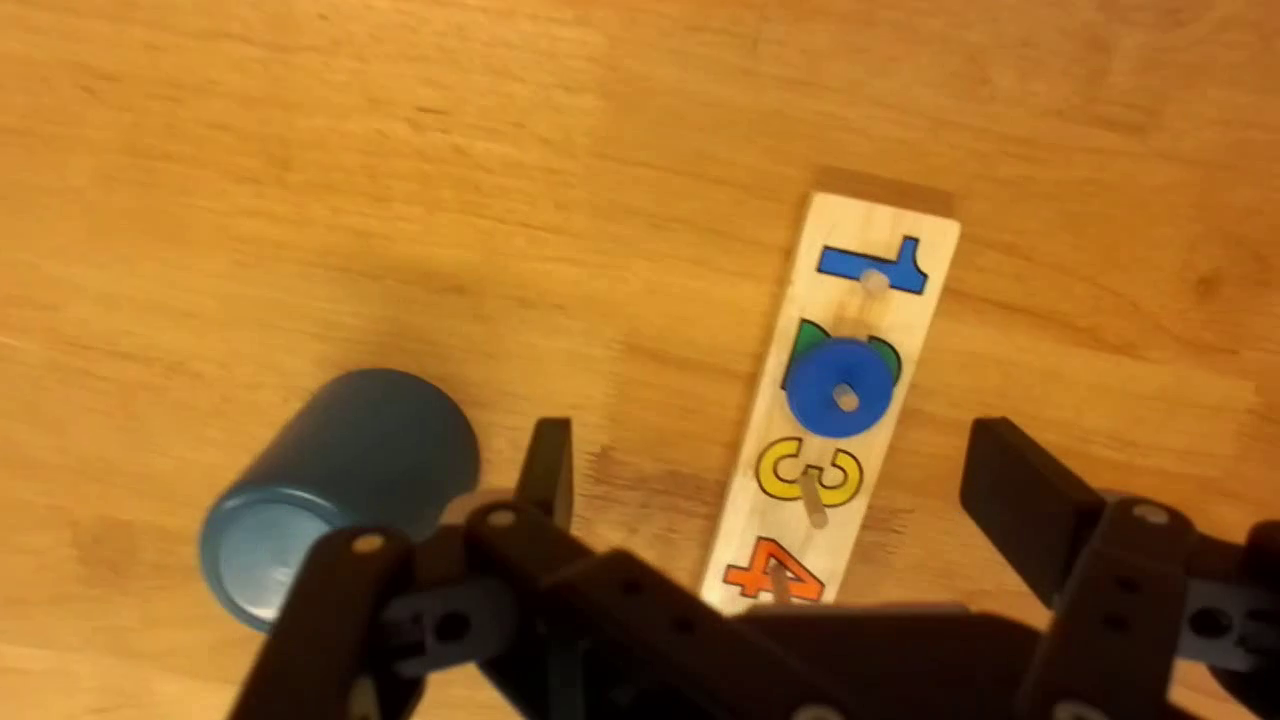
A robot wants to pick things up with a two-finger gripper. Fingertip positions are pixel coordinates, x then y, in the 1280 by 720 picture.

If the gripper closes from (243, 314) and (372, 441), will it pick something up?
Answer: No

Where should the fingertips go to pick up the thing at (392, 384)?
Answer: [[239, 425], [369, 537]]

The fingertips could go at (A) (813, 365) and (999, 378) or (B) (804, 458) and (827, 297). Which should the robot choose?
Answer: B

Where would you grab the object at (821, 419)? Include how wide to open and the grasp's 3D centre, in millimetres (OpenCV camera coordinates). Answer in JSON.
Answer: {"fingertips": [[768, 425], [907, 336]], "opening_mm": 62, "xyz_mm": [75, 7, 281]}

